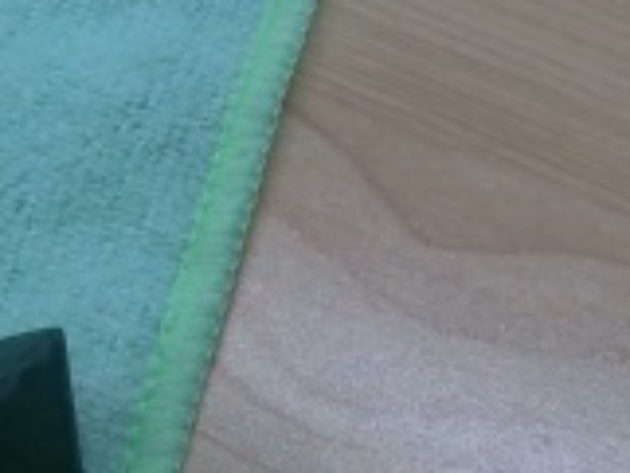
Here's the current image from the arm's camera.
The z-distance from the camera to the surface at <232, 130> is 12.2 centimeters.
The z-distance from the camera to the surface at <342, 185> is 11.7 centimeters.
The z-distance from the camera to the surface at <416, 95> is 12.3 centimeters.
The z-distance from the camera to the surface at <358, 33> is 12.9 centimeters.
The z-distance from the camera to the surface at <608, 193> is 11.4 centimeters.
The z-distance from the camera to the surface at <166, 447> is 10.2 centimeters.
The image puts the surface at <361, 205> at a depth of 11.6 centimeters.
